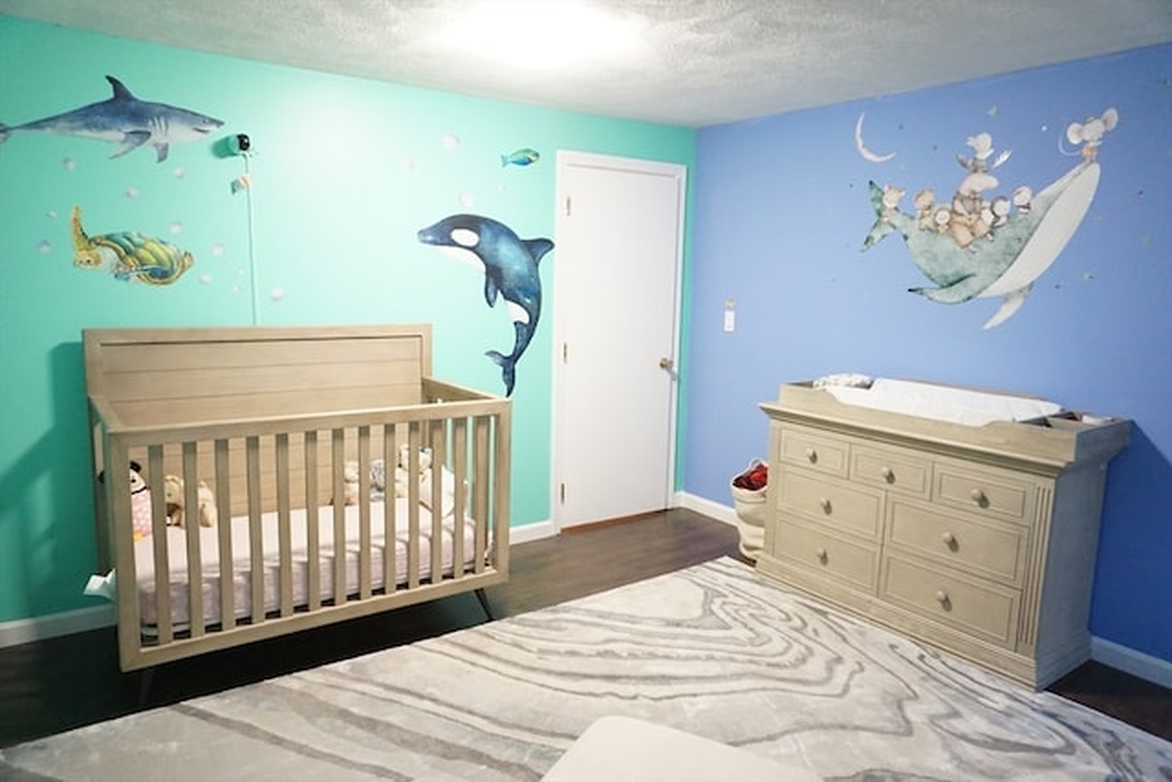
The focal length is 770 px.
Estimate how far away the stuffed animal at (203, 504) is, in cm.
281.8
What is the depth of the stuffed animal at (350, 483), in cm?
317.6
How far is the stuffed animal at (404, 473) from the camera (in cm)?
318.1
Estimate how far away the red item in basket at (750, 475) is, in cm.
390.8
